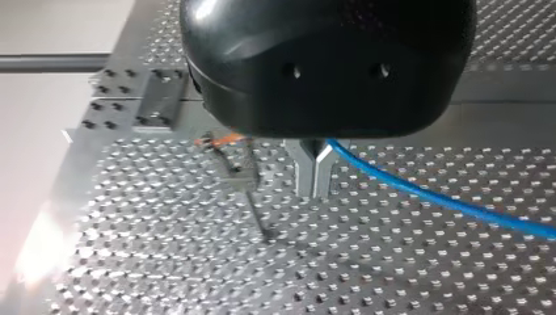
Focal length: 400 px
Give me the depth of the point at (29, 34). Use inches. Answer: 69.8 inches.
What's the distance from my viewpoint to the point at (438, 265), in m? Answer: 0.367 meters.
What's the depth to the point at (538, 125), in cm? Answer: 43.8 centimeters.
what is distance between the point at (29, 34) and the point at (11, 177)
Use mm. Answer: 772 millimeters.
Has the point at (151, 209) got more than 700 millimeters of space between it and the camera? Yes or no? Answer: No.
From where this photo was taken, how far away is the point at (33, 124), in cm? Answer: 149.0 centimeters.
